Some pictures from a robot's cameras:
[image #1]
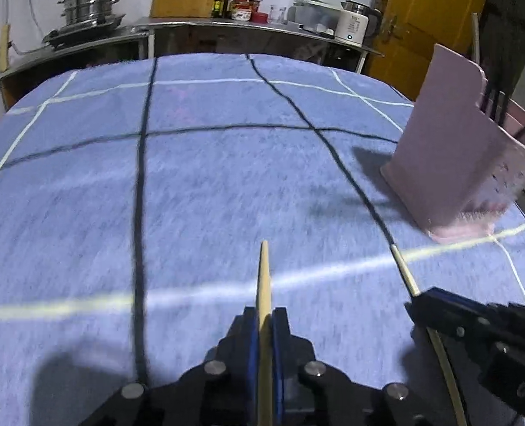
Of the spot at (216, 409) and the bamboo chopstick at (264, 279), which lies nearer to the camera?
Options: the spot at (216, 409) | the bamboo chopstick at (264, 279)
the spot at (216, 409)
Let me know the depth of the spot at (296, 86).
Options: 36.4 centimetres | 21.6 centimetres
36.4 centimetres
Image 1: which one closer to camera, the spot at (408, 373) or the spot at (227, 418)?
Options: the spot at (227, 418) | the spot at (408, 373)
the spot at (227, 418)
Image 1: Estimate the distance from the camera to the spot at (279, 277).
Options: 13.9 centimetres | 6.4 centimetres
13.9 centimetres
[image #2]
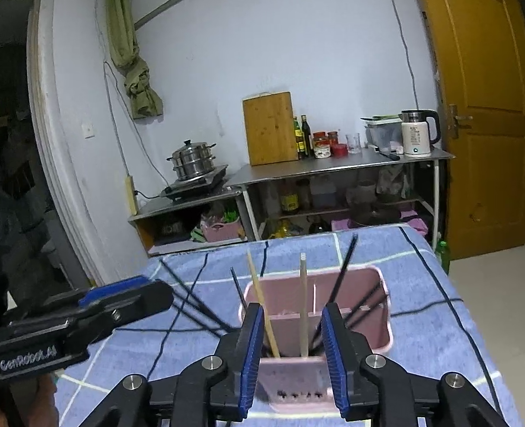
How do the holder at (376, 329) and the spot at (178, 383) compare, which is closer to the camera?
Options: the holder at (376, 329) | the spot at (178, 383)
the spot at (178, 383)
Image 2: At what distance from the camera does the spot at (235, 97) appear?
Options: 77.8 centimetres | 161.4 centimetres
161.4 centimetres
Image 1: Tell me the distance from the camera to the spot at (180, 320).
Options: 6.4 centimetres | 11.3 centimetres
11.3 centimetres
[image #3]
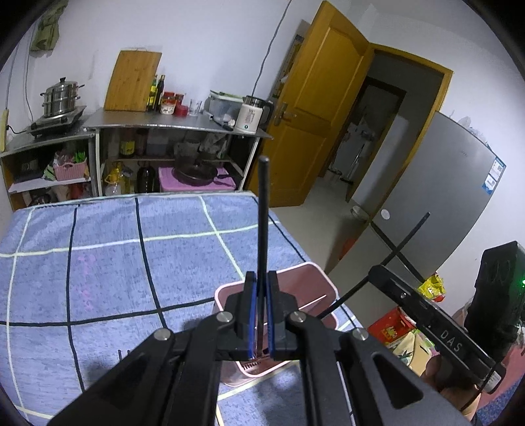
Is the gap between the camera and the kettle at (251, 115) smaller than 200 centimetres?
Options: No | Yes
Yes
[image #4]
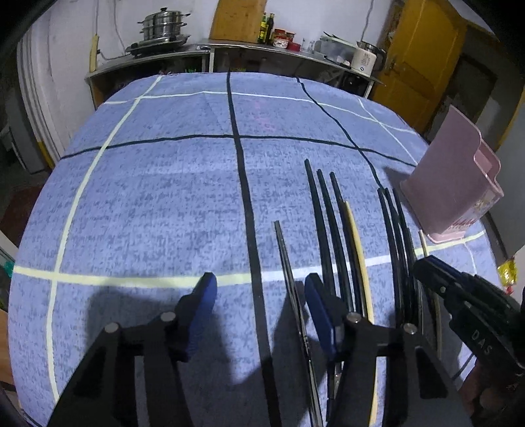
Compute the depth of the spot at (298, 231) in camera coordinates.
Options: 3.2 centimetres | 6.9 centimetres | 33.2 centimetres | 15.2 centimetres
15.2 centimetres
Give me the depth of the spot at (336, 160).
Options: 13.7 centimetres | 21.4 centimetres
21.4 centimetres
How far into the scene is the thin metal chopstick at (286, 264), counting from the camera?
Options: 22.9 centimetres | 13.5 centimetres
13.5 centimetres
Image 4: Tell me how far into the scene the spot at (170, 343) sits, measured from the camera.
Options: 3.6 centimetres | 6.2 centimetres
6.2 centimetres
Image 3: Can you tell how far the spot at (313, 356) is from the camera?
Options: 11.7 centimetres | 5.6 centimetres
5.6 centimetres
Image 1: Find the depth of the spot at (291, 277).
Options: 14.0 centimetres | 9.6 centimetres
14.0 centimetres
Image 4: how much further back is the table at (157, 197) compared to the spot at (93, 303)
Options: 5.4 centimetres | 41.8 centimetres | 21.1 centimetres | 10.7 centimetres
5.4 centimetres
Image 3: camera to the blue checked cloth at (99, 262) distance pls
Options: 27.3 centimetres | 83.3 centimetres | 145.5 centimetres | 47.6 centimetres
27.3 centimetres
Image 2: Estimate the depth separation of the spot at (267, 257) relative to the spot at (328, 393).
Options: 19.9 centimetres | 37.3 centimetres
37.3 centimetres
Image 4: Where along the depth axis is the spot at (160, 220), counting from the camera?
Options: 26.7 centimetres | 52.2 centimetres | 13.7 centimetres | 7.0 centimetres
13.7 centimetres
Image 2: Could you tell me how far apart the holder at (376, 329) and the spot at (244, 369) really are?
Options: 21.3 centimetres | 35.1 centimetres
21.3 centimetres
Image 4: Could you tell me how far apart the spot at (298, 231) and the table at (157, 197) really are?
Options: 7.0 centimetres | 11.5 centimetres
11.5 centimetres
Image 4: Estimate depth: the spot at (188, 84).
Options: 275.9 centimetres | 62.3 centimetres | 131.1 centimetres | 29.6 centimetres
29.6 centimetres
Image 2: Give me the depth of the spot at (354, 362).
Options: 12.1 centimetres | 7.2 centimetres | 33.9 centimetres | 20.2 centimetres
7.2 centimetres
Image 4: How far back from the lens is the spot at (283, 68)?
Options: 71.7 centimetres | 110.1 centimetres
110.1 centimetres
